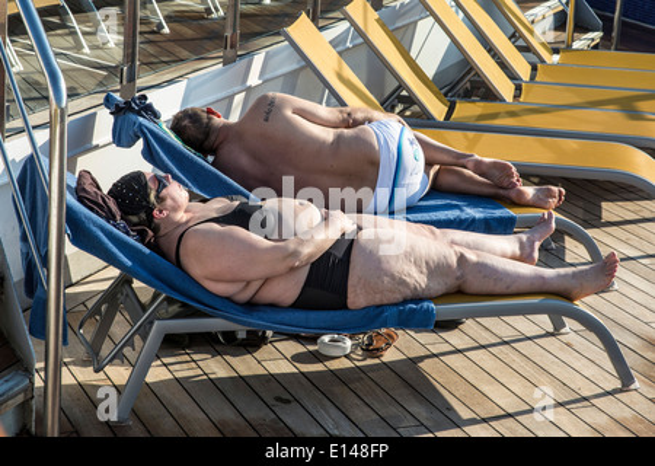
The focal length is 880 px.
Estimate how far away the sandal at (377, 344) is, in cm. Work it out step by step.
Edge pixels: (361, 339), (398, 339)
Physical span ≈ 16.1 cm
Span in pixels = 398 - 361 = 37 px
Distance = focal length * physical span / span in pixels = 880 * 16.1 / 37 = 382.9 cm
